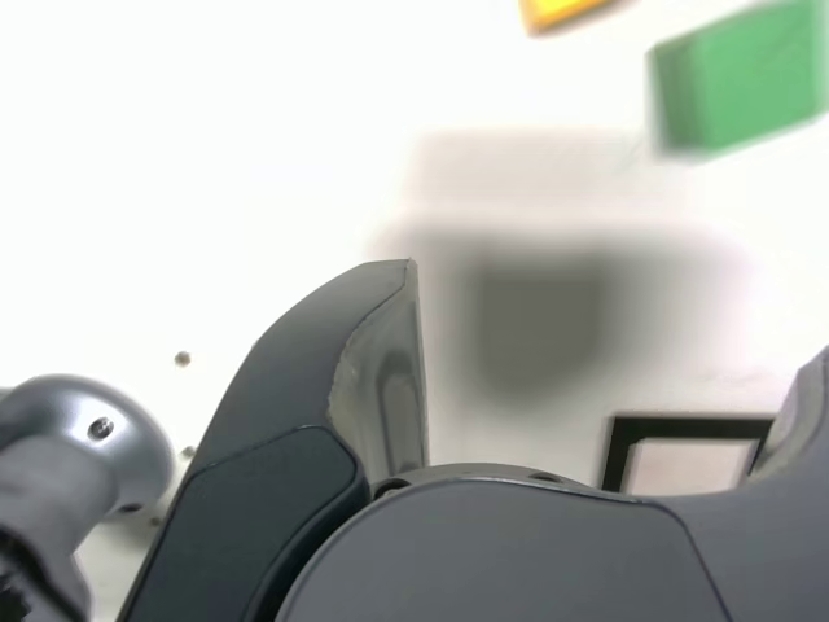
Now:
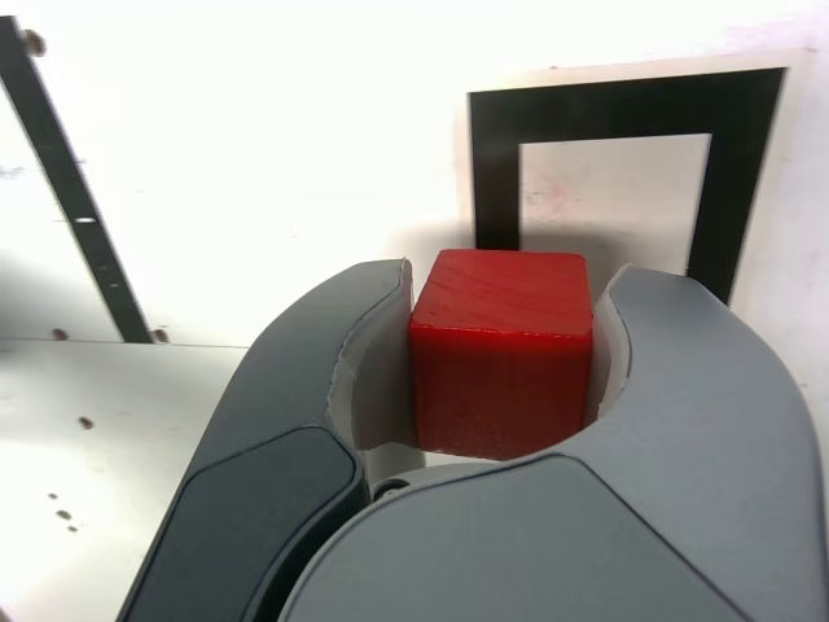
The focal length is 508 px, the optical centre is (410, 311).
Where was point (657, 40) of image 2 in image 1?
[733, 395]
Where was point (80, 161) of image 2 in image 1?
hidden
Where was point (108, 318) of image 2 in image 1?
hidden
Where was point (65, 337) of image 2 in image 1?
hidden
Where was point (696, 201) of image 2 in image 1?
[745, 473]
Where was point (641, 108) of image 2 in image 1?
[719, 426]
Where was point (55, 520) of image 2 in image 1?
out of view
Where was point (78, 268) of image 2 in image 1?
hidden
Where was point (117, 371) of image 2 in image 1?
hidden
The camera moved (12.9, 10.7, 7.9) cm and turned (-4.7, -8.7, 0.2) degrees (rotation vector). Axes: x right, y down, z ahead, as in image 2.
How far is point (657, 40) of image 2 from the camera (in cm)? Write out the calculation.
In image 1: (733, 395)
Lens distortion: small
With the camera's turn undone = (733, 395) rotated by (4.7, 8.7, -0.2) degrees = (850, 359)
Shift in y = 359 − 40 = 319 px
Pixels from centre = 359 − 311 = 48 px
Depth = (focal length × move down − pixels from centre × move ahead) / shift = (508 × 10.7 − 48 × 7.9) / 319 = (5435.6 − 379.2) / 319 = 5056.4 / 319 = 15.9 cm
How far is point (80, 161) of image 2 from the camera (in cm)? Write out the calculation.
In image 1: hidden, so can't triangulate
Estimated depth ≈ 21.8 cm
